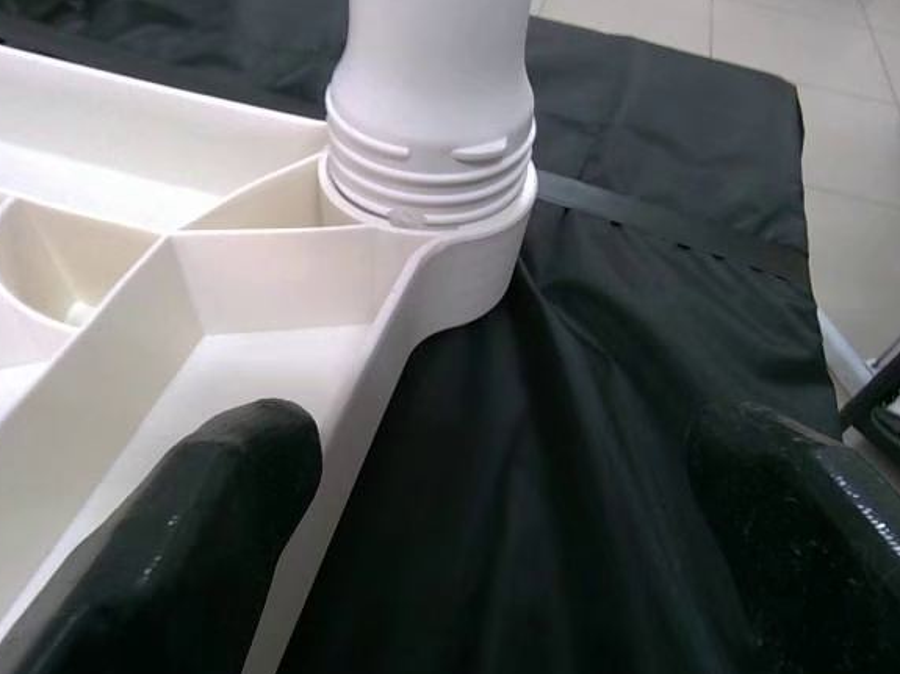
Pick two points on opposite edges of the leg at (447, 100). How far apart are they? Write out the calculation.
True span ≈ 6.4 cm
Endpoints: (326, 100), (532, 100)
Span in the image = 532 − 326 = 206 px
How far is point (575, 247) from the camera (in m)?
0.270
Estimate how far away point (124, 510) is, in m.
0.068
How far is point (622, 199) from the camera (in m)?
0.311
